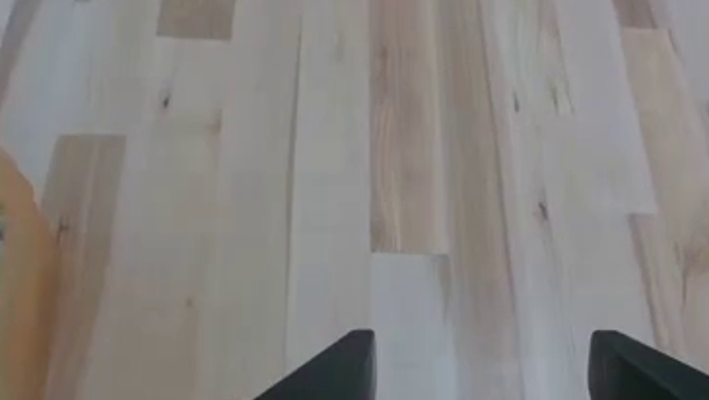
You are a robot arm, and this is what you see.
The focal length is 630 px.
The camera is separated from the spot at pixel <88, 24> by 0.42m.
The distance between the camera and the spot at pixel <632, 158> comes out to 0.38m.
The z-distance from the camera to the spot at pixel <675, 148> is 0.39m.
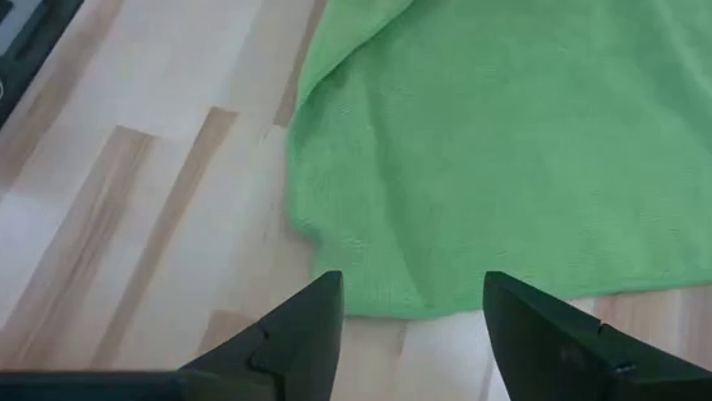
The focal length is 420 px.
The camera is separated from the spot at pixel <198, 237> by 0.21m.
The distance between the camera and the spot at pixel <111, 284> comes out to 0.20m.
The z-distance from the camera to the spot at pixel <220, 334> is 0.19m.
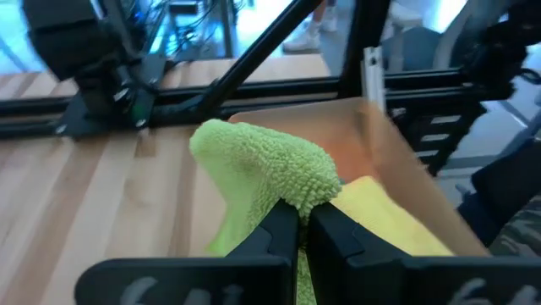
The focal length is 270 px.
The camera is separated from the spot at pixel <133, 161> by 0.36m.
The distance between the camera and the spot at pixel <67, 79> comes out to 0.33m.
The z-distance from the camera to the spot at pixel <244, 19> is 2.55m.
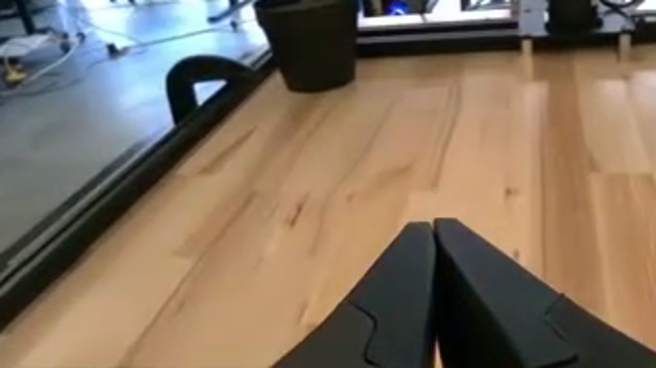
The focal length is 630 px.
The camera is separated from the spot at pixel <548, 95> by 0.59m.
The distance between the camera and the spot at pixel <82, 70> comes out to 4.12m.
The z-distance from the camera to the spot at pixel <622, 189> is 0.43m.
